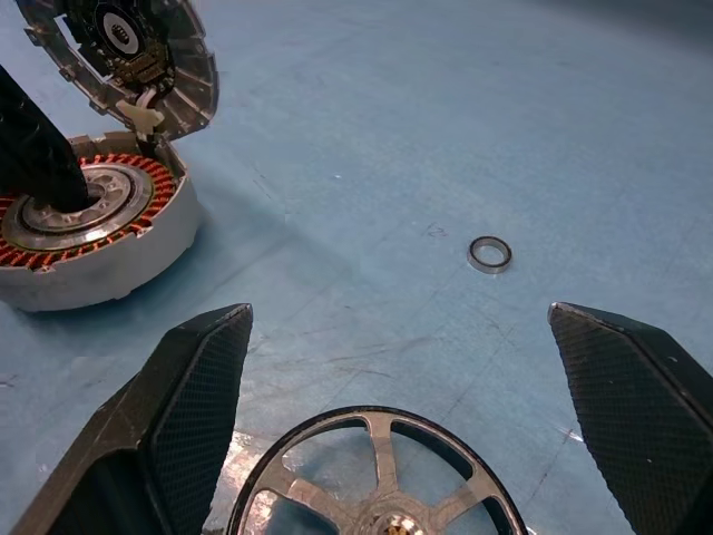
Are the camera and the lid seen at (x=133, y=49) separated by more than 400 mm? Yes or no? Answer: no
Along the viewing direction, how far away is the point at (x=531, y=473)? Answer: 146 mm
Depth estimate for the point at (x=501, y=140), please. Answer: 264 mm
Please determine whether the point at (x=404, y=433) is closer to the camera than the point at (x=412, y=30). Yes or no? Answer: yes
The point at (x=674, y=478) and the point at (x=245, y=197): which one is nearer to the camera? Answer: the point at (x=674, y=478)
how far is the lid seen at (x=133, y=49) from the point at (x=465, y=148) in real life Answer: 177 mm
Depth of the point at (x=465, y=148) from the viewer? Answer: 259 mm
